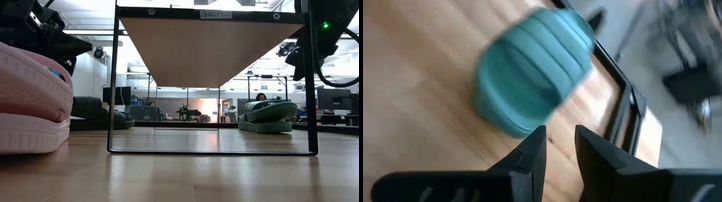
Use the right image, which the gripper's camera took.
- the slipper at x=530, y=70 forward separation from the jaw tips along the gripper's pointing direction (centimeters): 8.6
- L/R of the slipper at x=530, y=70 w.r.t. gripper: left
